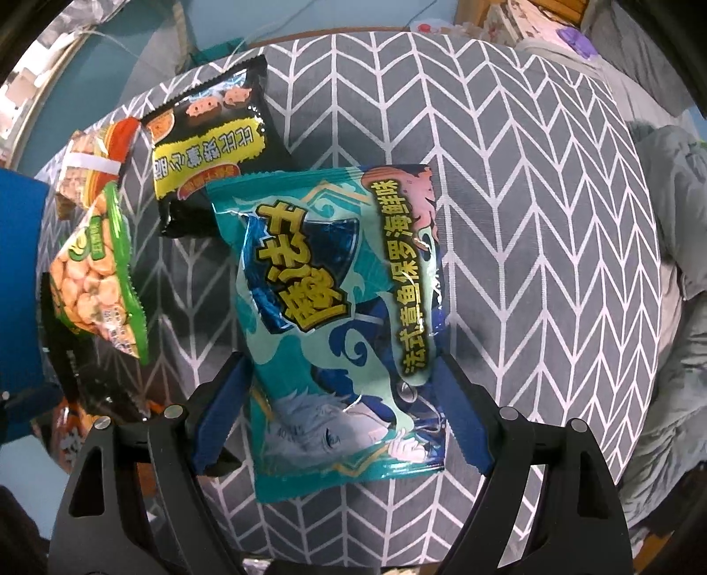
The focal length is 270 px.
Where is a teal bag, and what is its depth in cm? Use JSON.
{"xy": [337, 252], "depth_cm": 10.0}
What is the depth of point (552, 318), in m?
0.113
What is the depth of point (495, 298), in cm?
11.7
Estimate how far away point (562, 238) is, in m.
0.114
